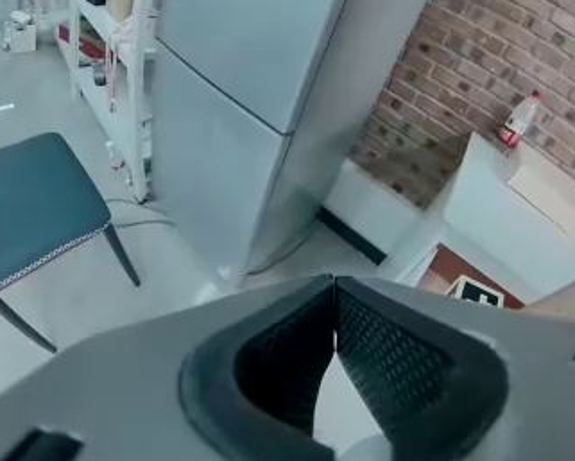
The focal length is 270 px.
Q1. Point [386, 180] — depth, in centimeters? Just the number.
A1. 105.2

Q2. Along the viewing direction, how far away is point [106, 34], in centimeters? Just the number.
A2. 70.7

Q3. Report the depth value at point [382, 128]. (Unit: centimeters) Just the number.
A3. 93.8

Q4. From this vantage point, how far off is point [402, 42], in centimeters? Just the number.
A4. 62.6

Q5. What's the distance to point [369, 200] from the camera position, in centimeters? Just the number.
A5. 112.5

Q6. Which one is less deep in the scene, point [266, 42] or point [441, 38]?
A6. point [266, 42]

